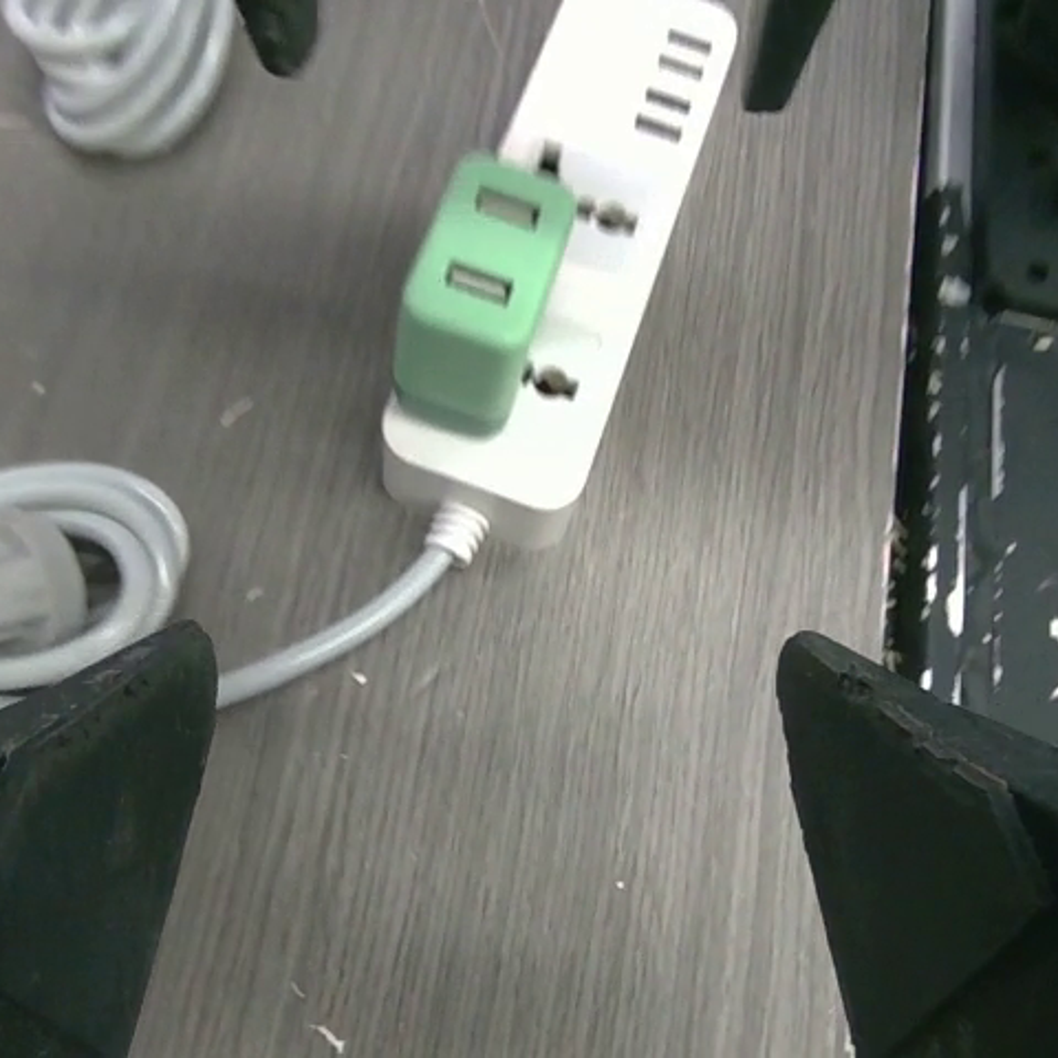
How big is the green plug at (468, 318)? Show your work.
Real span ≈ 5.5 cm
Edge pixels: (435, 422), (517, 168)
Span in pixels = sqrt((517 - 435)^2 + (422 - 168)^2) = 267 px
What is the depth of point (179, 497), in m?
0.24
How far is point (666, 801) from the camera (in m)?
0.23
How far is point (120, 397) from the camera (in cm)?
24.4
